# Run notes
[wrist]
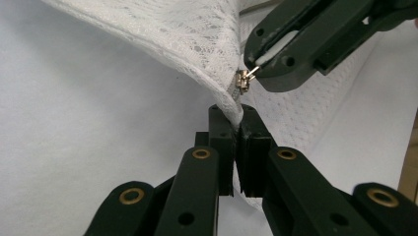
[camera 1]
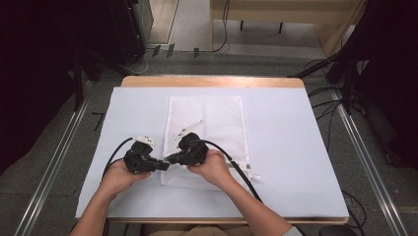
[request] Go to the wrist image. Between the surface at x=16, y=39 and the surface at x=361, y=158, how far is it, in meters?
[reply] Approximately 0.230 m.
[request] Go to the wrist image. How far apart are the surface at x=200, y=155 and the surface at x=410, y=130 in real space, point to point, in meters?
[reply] Approximately 0.225 m.
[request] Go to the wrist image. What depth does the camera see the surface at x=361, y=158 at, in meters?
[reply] Approximately 0.164 m.
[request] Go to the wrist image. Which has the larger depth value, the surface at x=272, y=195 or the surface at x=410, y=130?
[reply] The surface at x=410, y=130.
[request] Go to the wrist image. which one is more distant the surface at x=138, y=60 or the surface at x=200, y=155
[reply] The surface at x=138, y=60.
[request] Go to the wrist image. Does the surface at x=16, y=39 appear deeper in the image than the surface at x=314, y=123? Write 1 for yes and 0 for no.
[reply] 0
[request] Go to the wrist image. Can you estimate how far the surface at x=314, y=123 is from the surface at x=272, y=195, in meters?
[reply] Approximately 0.106 m.
